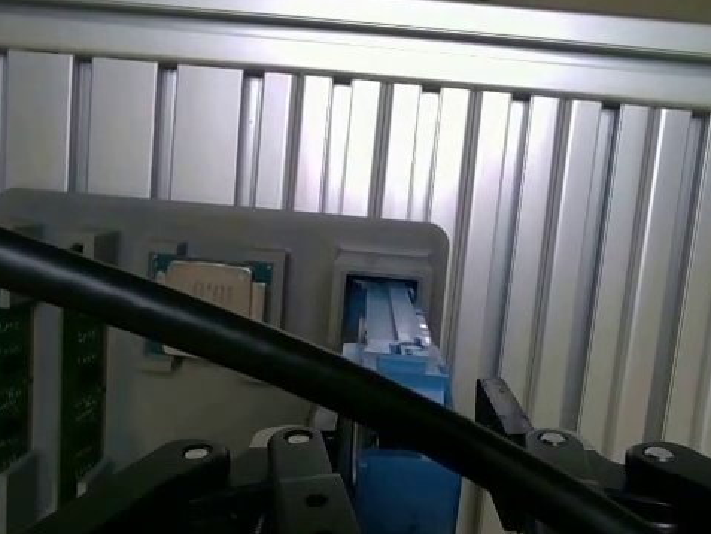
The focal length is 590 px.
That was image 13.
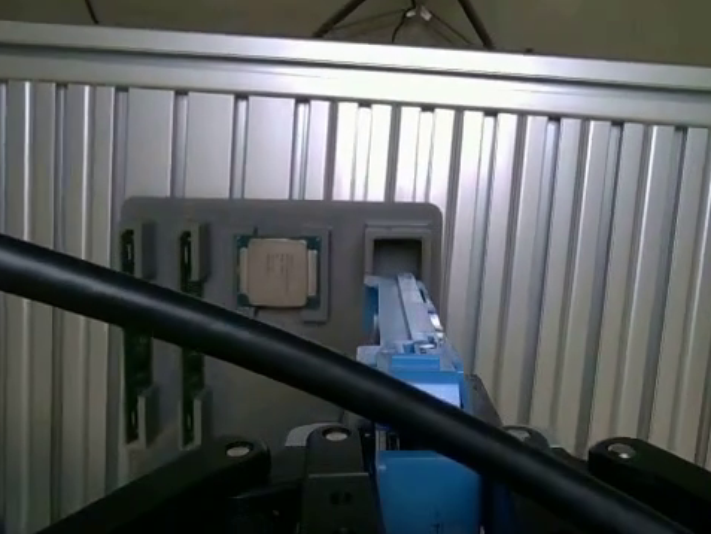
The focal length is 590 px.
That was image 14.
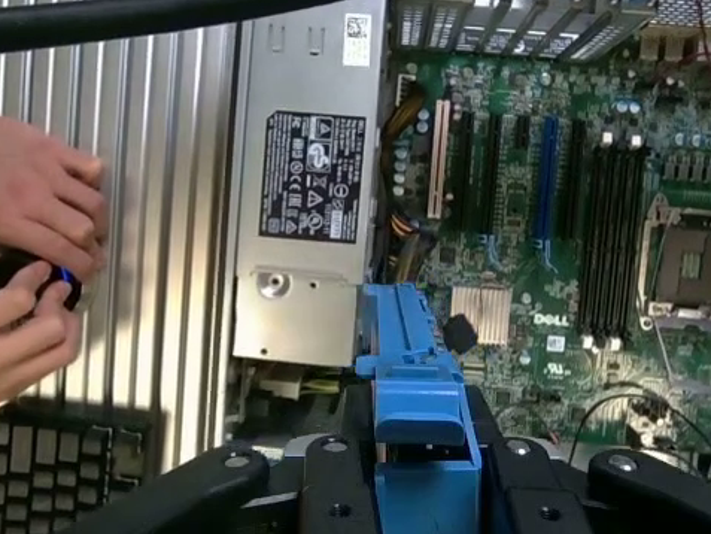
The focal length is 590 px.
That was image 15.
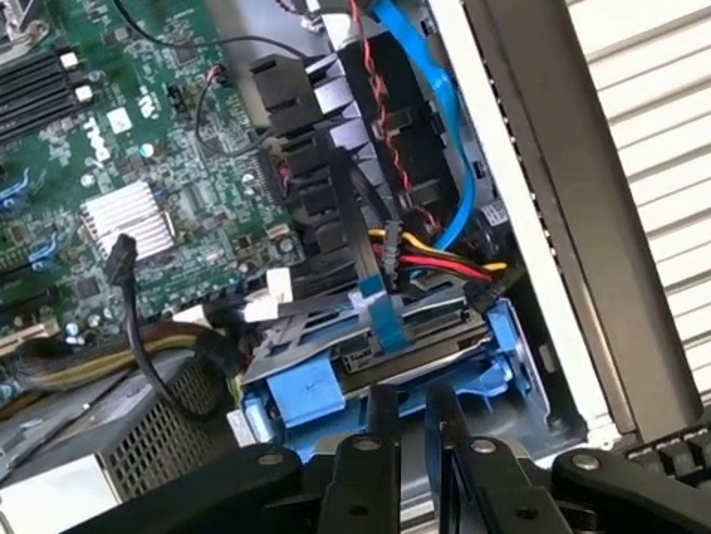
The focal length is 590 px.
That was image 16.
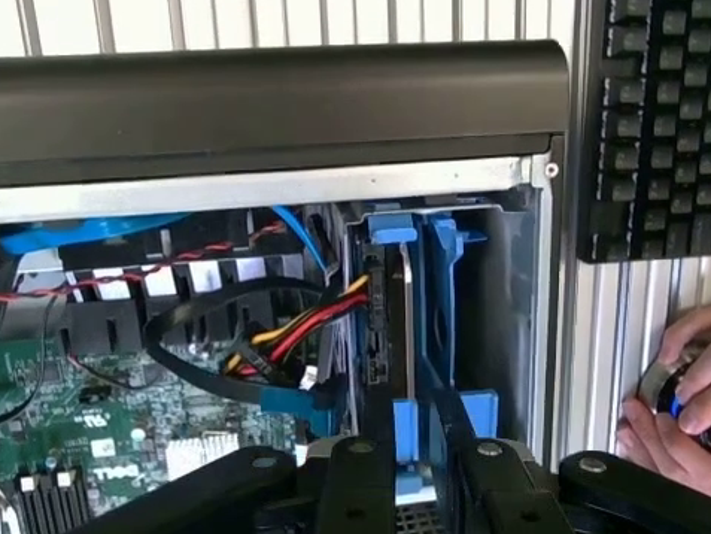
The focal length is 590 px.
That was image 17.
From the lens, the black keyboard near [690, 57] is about 33.3 centimeters away.
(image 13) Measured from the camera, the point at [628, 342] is 27.0 centimeters away.
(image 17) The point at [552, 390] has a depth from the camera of 22.5 centimeters.
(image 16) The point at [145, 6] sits 34.9 centimeters from the camera.
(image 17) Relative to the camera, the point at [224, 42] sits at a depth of 33.6 centimeters.
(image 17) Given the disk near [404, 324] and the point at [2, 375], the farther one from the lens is the point at [2, 375].
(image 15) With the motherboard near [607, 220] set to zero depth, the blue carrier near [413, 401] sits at -31.6 centimeters.
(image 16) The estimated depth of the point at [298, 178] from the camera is 29.4 centimeters.
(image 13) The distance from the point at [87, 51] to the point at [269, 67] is 8.4 centimeters.
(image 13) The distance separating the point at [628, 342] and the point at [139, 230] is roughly 23.0 centimeters.
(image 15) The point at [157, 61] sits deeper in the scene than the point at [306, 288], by 15.7 centimeters.
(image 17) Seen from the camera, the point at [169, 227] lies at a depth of 25.2 centimeters.
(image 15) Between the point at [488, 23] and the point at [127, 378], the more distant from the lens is the point at [127, 378].
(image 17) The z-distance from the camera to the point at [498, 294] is 26.3 centimeters.
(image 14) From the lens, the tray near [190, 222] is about 36.6 centimeters away.
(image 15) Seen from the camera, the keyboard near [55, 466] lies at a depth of 46.8 centimeters.
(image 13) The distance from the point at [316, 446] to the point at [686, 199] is 23.0 centimeters.
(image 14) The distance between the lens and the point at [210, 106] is 37.5 centimeters.
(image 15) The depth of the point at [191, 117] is 46.5 centimeters.
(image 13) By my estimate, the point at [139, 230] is 26.5 centimeters from the camera.
